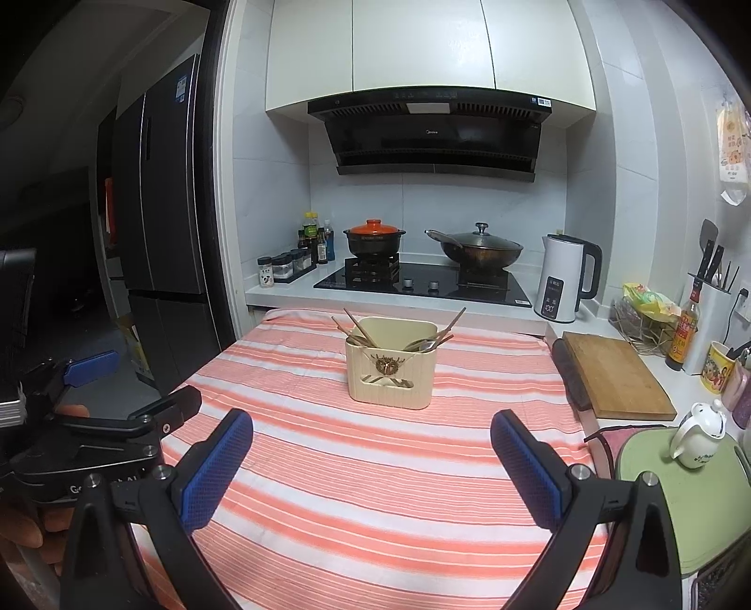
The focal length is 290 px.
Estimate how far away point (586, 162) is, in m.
0.744
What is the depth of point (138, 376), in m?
1.713
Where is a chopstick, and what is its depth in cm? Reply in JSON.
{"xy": [358, 327], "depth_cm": 53.9}
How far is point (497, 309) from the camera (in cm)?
81.1
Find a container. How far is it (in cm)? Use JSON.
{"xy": [387, 376], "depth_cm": 50.3}
